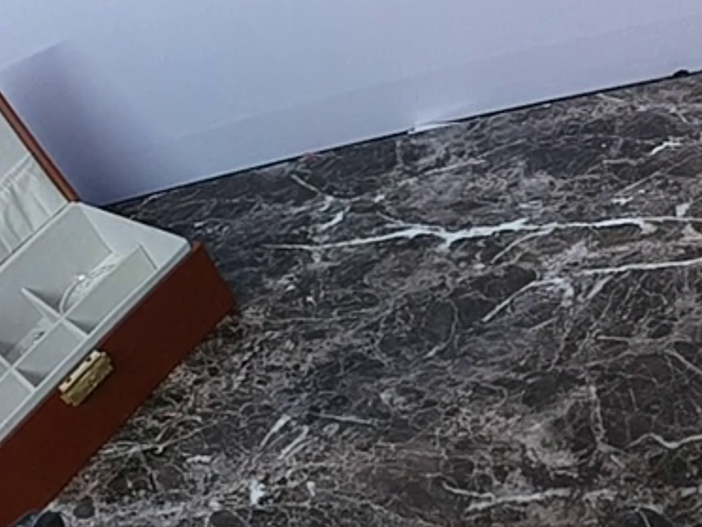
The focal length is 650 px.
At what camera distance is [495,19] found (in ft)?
1.65

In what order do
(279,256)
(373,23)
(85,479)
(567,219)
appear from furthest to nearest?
(373,23)
(279,256)
(567,219)
(85,479)

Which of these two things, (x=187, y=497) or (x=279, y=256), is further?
(x=279, y=256)

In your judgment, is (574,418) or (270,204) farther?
(270,204)

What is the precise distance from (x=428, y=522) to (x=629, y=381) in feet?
0.41

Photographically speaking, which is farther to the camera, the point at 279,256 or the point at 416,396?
the point at 279,256

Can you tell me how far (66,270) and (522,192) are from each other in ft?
1.22

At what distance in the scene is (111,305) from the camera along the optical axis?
1.496 feet

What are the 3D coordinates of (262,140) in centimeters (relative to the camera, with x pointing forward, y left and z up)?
(59.9, 8.4, 11.6)

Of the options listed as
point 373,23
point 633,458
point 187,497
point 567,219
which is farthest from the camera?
point 373,23

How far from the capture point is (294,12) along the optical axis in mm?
513

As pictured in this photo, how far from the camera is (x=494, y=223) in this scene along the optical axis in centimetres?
42.8

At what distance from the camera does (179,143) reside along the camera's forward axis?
60.8 cm

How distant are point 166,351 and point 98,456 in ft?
0.27

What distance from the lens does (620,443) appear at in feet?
0.93

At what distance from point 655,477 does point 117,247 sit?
436 mm

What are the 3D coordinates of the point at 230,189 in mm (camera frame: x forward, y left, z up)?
(567, 108, 66)

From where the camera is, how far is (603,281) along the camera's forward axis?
0.36m

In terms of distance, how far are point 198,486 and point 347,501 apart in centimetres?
8.9

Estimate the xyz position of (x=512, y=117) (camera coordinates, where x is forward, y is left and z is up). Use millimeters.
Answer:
(512, -134, 119)

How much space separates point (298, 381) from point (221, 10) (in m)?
0.33

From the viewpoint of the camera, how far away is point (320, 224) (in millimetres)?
486

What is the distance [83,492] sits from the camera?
0.36 meters
